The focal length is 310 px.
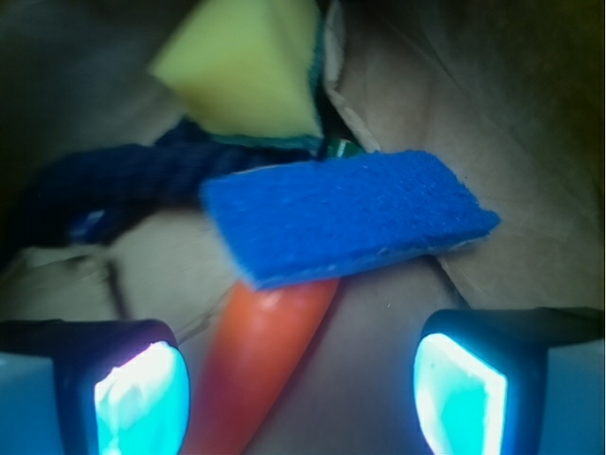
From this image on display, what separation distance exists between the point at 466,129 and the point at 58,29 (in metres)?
0.148

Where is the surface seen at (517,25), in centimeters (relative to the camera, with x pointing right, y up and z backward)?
(8.0, 7.2, -9.7)

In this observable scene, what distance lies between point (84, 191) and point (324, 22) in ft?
0.308

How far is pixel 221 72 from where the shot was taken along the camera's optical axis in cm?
6.8

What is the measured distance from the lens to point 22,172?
0.373 feet

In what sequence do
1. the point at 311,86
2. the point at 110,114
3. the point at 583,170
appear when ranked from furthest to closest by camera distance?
the point at 110,114
the point at 583,170
the point at 311,86

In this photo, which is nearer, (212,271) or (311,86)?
(311,86)

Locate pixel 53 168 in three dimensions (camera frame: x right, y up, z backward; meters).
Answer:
(-0.080, 0.022, -0.102)

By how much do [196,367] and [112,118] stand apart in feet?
0.331

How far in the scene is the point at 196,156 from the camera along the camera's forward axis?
0.301ft

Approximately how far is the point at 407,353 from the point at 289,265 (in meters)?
0.064

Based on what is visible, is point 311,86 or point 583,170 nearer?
point 311,86

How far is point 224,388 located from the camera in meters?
0.087

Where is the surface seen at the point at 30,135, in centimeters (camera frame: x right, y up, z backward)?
(-9.7, 3.6, -10.9)

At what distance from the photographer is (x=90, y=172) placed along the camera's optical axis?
9.8cm

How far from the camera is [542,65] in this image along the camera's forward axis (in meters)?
0.098

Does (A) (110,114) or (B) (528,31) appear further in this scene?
(A) (110,114)

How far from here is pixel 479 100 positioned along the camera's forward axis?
114mm

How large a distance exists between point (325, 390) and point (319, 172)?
7.2cm

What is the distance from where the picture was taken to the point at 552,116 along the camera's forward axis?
102mm

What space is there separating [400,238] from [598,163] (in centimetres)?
8.8

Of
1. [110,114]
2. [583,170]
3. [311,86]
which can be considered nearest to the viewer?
[311,86]

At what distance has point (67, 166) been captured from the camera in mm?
100
